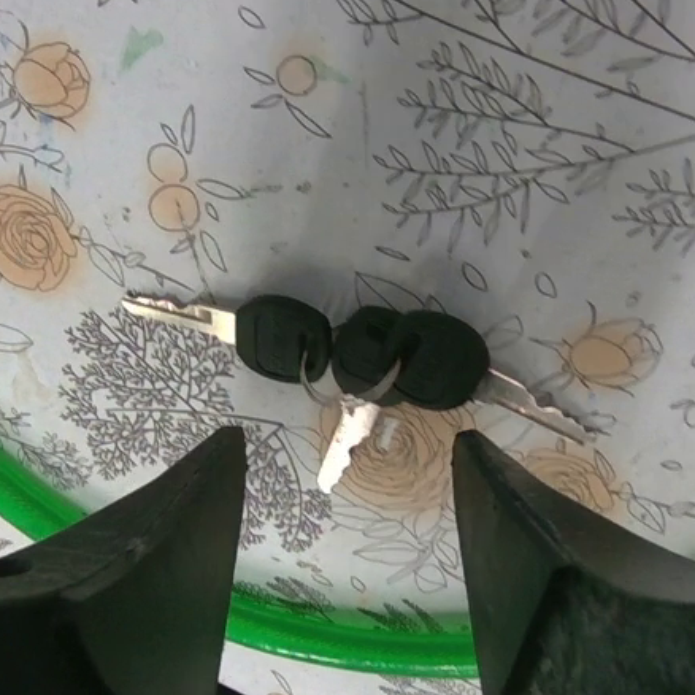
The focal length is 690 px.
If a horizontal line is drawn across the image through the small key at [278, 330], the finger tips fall below it.
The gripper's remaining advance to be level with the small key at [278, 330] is 25 millimeters.
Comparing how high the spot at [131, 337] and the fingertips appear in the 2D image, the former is higher.
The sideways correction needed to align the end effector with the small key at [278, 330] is 16 millimeters to the left.
